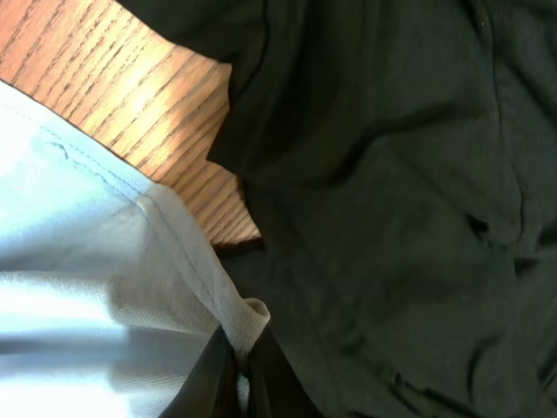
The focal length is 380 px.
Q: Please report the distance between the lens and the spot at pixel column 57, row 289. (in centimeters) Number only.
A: 17.5
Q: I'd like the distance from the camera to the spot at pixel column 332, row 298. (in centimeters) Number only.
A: 22.2
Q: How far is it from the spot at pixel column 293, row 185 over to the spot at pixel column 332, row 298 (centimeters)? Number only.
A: 7.6
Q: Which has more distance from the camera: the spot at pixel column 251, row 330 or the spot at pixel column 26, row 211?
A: spot at pixel column 26, row 211
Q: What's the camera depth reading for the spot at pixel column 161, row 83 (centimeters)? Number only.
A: 17.8
